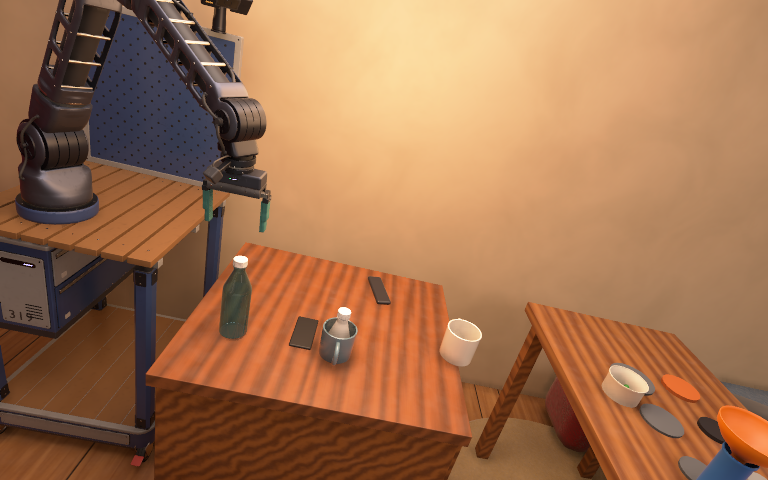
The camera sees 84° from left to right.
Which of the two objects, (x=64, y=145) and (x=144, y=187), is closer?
(x=64, y=145)

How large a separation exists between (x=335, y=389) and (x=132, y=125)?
1.287m

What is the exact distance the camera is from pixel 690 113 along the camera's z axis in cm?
169.7

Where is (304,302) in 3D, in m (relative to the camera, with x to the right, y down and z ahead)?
(-0.244, 0.192, 1.312)

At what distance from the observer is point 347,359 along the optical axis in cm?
111.5

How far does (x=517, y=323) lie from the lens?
6.995 feet

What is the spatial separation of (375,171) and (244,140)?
102.0 centimetres

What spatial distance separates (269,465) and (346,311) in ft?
1.407

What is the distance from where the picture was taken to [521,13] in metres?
1.566

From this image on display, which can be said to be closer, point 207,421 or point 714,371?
point 207,421

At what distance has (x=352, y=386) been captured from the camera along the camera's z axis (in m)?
1.046

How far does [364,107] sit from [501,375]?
1542 millimetres

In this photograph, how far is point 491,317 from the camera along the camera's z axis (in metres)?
2.121

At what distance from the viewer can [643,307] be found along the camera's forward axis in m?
2.076

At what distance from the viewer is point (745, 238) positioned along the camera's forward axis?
6.279 ft

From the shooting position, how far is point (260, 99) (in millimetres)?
1714

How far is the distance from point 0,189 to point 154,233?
1.175m

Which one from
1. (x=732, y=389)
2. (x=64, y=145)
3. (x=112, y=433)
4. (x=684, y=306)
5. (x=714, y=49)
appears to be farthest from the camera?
(x=732, y=389)

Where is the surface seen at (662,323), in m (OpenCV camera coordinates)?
(1.378, 0.413, 2.112)

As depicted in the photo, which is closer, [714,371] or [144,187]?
[144,187]

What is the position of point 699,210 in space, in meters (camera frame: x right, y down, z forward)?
(1.378, -0.129, 1.864)

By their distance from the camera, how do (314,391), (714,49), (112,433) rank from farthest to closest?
(714,49), (112,433), (314,391)

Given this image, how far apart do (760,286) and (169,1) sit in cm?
258.9
